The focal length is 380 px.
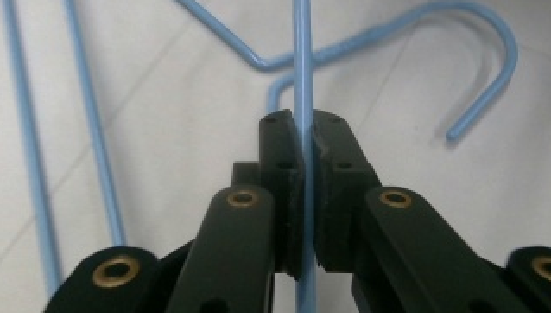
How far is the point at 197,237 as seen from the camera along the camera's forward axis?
0.223 feet

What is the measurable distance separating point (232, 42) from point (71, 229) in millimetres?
101

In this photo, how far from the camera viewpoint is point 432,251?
6.3 centimetres

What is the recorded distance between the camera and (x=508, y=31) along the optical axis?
0.523 ft

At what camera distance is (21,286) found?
0.428ft

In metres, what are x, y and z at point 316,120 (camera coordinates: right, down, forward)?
(0.012, -0.011, 0.111)

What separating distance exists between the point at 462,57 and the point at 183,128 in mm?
122

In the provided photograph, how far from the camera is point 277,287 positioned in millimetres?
128

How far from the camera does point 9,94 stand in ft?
0.53

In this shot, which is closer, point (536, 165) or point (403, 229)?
point (403, 229)

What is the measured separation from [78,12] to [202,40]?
63 mm

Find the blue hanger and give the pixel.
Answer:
(301, 47)

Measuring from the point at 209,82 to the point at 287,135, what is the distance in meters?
0.07

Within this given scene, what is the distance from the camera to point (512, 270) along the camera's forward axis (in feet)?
0.20

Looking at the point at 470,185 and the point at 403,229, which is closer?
the point at 403,229

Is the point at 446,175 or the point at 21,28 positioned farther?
the point at 21,28

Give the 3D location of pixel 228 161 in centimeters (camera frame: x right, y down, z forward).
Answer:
(-1.8, 0.2, 14.8)

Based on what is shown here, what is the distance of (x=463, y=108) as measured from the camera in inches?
6.07
